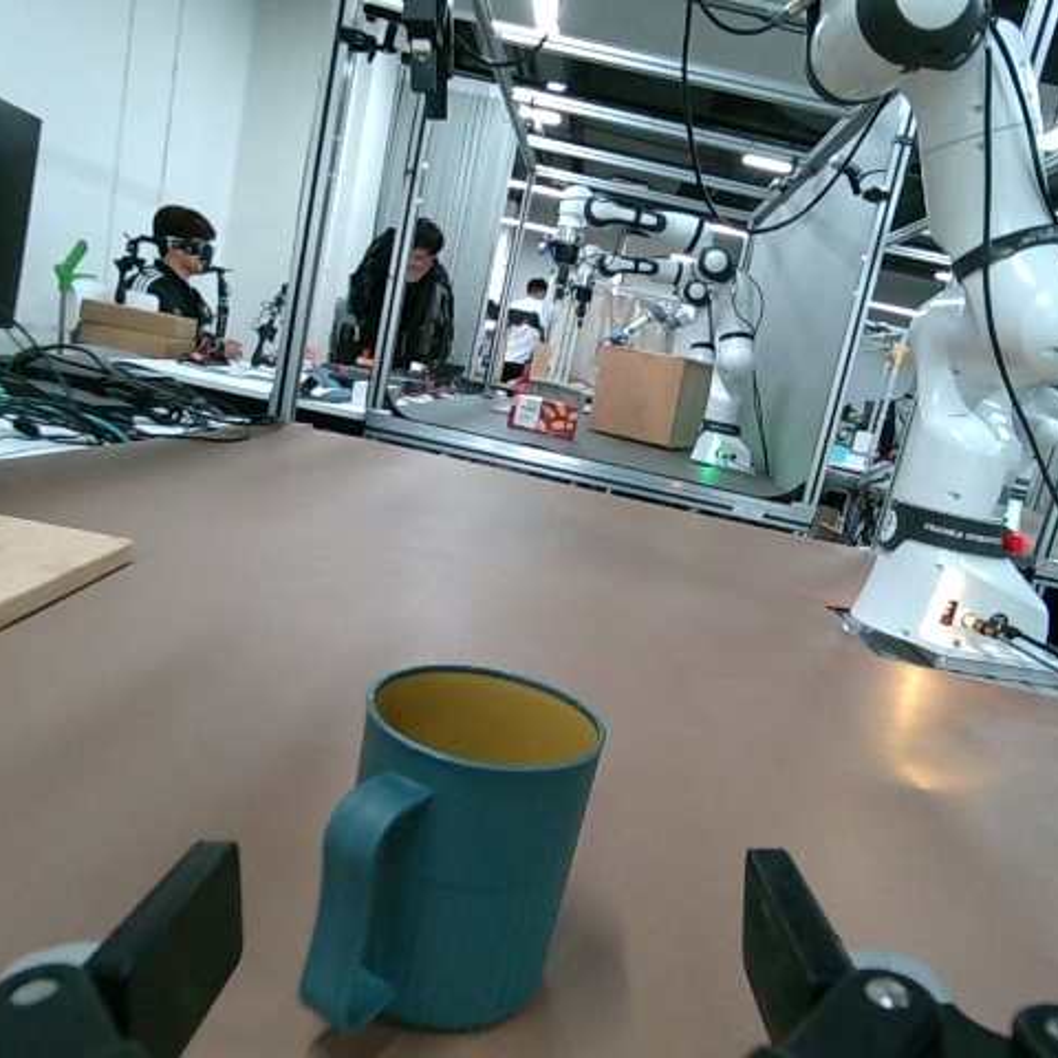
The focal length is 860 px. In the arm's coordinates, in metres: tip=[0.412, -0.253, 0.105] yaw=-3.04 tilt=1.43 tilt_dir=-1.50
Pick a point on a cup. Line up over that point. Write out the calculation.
Cup: at (457, 851)
Spot straight below the gripper: below the image
Error right in the image ≈ -0.007 m
Error up in the image ≈ 0.078 m
Image right, in the arm's axes = (cos(yaw), sin(yaw)) = (cos(-3.04), sin(-3.04)) = (-0.995, -0.101)
Image up, in the arm's axes = (-sin(yaw), cos(yaw)) = (0.101, -0.995)
Move = error right × image right + error up × image up = -0.007 × (-0.995, -0.101) + 0.078 × (0.101, -0.995) = (0.015, -0.077) m
New position = tip + move = (0.412, -0.253) + (0.015, -0.077) = (0.427, -0.330) m
Distance to move = √(0.015² + (-0.077)²) = 0.078 m
Lined up already (within 0.02 m)? 0.078 ≥ 0.02, so no
